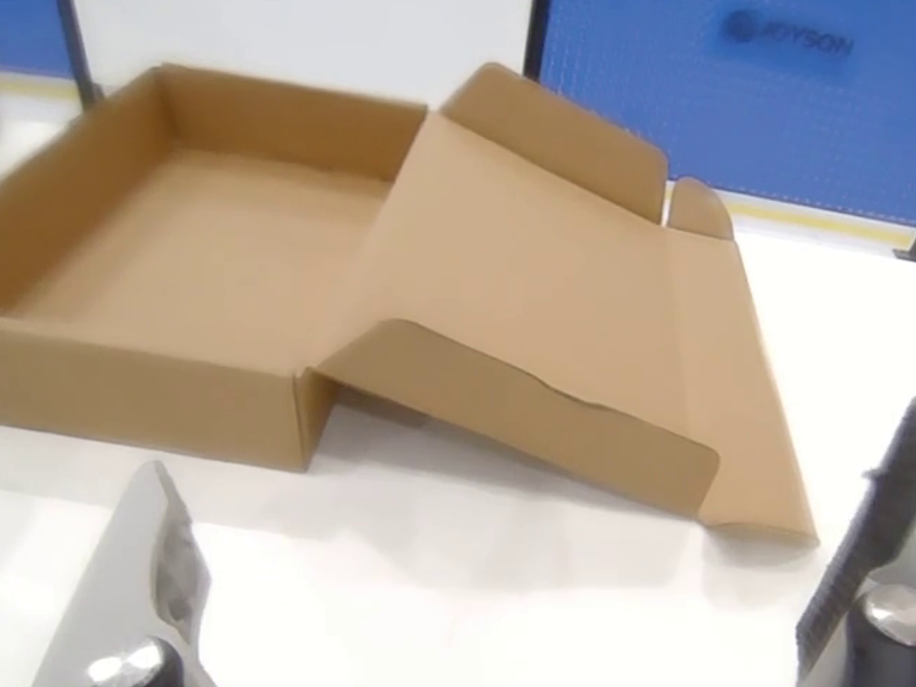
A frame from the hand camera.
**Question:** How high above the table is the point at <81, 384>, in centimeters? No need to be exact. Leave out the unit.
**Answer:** 4

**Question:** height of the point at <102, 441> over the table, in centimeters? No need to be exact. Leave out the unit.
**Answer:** 0

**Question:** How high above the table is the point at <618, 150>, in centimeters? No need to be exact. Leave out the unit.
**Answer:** 6

